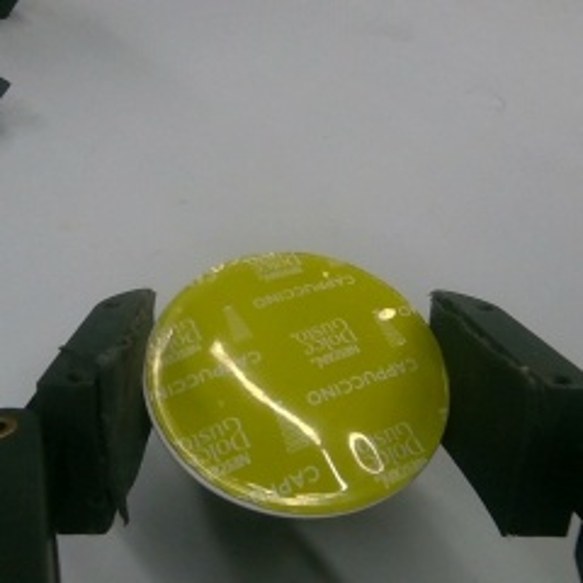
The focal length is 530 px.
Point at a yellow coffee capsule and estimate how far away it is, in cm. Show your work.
Pixel: (295, 377)
Opposite edges: (146, 385), (448, 385)
Apparent span = 448 - 146 = 302 px
Real span ≈ 4.4 cm
Depth = focal length * real span / apparent span = 530 * 4.4 / 302 = 7.7 cm
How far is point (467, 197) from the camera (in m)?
0.180
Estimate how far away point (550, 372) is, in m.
0.068
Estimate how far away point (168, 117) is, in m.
0.202
